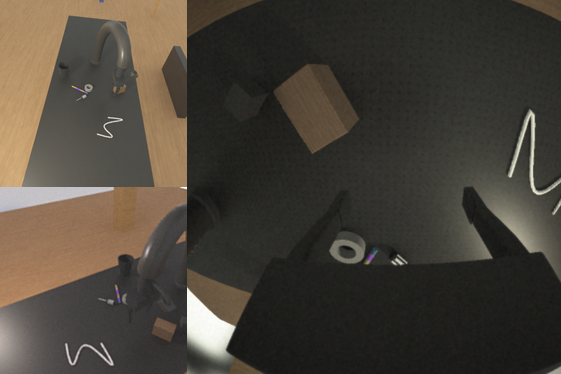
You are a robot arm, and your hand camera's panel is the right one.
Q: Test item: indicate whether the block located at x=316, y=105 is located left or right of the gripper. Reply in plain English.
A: The block located at x=316, y=105 lies to the gripper's left.
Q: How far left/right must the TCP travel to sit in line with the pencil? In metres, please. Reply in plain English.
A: Relative to the jaws, the side-to-side position of the pencil is 0.058 meters left.
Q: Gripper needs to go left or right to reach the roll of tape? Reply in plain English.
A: With the gripper as reference, the roll of tape sits to the left.
